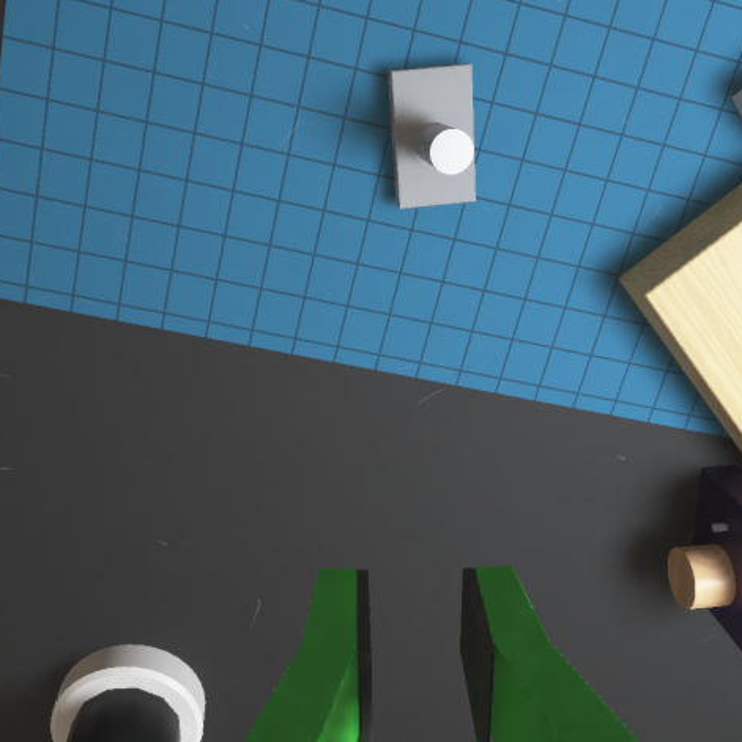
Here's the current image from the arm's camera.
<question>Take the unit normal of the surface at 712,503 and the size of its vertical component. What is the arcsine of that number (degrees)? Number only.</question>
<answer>0</answer>
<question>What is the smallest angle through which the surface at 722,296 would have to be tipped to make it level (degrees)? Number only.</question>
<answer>0</answer>
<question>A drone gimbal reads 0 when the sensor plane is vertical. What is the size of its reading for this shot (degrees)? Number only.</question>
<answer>68</answer>
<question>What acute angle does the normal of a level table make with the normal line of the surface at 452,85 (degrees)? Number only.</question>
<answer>0</answer>
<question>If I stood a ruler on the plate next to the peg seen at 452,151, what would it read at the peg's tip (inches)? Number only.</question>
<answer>1.7</answer>
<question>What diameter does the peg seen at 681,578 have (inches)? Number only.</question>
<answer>1.4</answer>
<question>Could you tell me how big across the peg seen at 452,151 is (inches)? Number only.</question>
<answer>0.8</answer>
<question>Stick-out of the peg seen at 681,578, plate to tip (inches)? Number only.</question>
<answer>0.9</answer>
